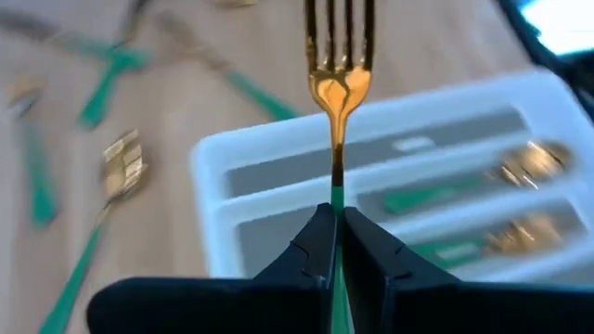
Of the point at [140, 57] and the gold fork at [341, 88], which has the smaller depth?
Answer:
The gold fork at [341, 88].
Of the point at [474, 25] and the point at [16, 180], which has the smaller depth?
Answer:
The point at [16, 180].
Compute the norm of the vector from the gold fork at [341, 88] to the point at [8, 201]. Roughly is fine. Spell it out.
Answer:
Thirty-five centimetres.
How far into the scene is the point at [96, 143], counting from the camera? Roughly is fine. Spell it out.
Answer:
Thirty-one centimetres.
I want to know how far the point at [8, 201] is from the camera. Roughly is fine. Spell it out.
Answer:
Twenty-nine centimetres.
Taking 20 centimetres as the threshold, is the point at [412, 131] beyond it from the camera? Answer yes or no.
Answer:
Yes.
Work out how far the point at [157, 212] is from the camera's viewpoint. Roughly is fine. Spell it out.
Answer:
Twenty-nine centimetres.
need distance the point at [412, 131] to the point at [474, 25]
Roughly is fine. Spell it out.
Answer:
Twenty centimetres.
